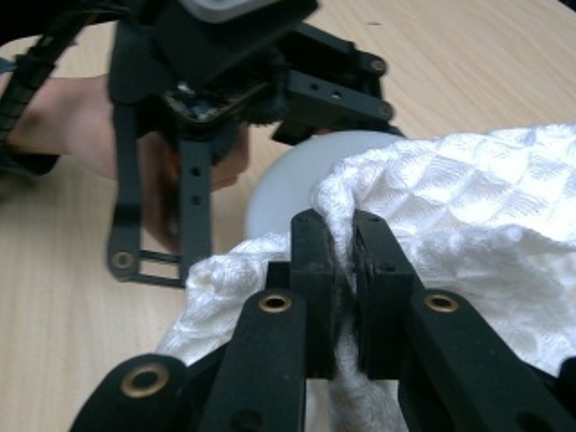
[request] Between point x=546, y=44 and point x=386, y=198, how far is it? In cm, please.
[reply] 41.0
[request] How far back from the lens is point x=117, y=166? In cm, please.
[reply] 12.1
[request] What's the distance from my viewpoint to point x=386, y=198? In cm, please.
[reply] 10.1
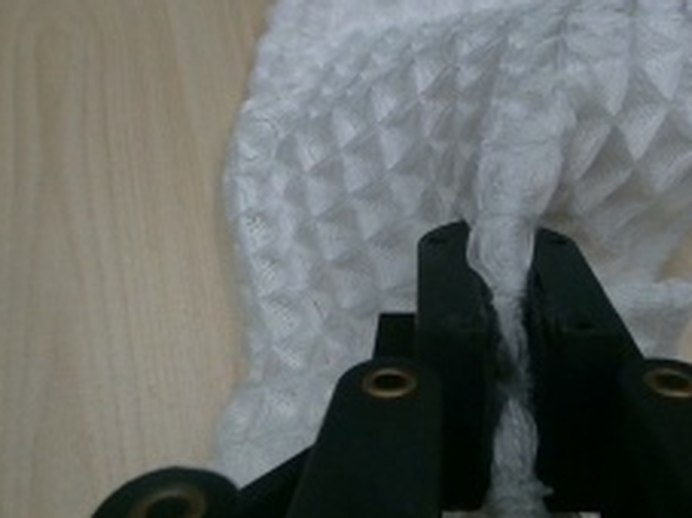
[request] Between point x=376, y=181 and point x=458, y=400, how far is it? In cm, please.
[reply] 7.7
[request] How far back from the lens is point x=458, y=400? In cm, please.
[reply] 7.7
[request] What's the distance from my viewpoint to point x=294, y=300? In cm, please.
[reply] 14.7
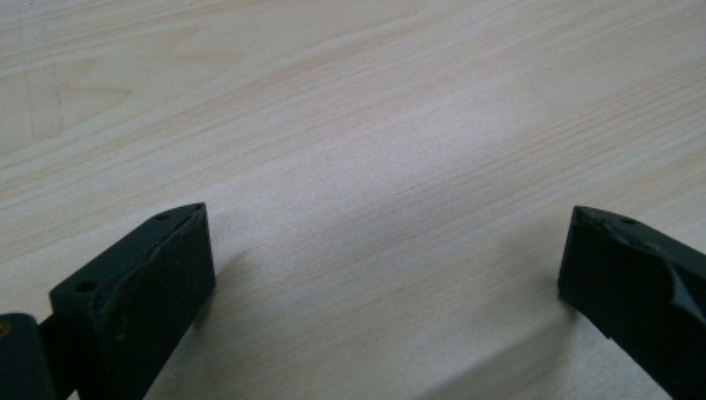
[request] Between point x=670, y=305 and point x=233, y=194, how far is it? In cm, please.
[reply] 10.8
[request] How far back from the lens is point x=300, y=225? In cm, please.
[reply] 11.0
[request] What's the distance from my viewpoint to point x=233, y=194? In cm, please.
[reply] 11.5
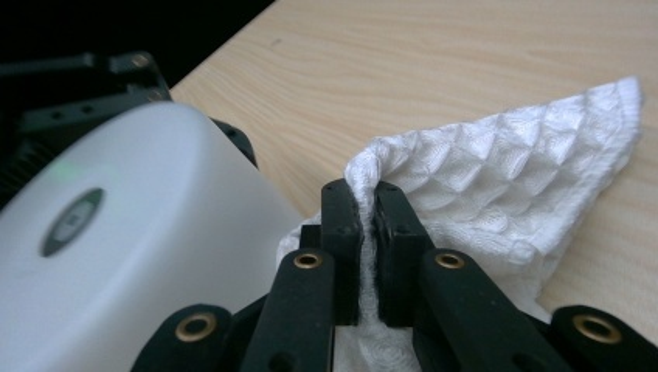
[request] Between point x=114, y=192 and point x=301, y=73, how far is it? In cm, please.
[reply] 26.8
[request] How far back from the lens is point x=529, y=75? In cm, please.
[reply] 20.4
[request] What's the distance from my viewpoint to point x=83, y=208? In cm, please.
[reply] 8.5
